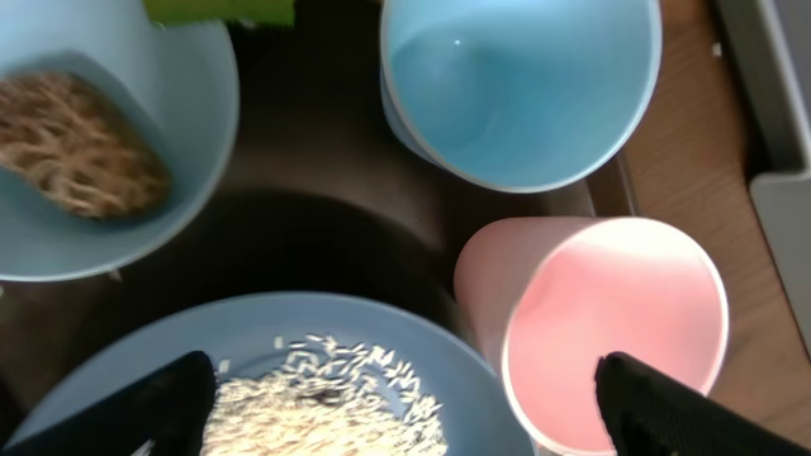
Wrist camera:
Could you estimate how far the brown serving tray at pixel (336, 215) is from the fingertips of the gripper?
10.4 centimeters.
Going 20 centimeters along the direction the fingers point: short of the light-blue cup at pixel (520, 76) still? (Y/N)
N.
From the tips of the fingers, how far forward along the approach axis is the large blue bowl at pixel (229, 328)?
7.1 centimeters.
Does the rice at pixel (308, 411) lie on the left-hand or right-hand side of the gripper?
Left.
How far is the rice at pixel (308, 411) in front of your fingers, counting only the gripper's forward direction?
6.4 centimeters.
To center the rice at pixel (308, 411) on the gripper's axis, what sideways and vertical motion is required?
4.6 centimeters left and 8.9 centimeters down.
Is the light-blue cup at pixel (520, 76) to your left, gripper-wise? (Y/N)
N.
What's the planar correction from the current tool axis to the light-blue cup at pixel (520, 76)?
4.6 centimeters right and 5.4 centimeters up.
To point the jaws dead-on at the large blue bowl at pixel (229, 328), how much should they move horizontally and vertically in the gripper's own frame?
7.8 centimeters left and 4.6 centimeters down.
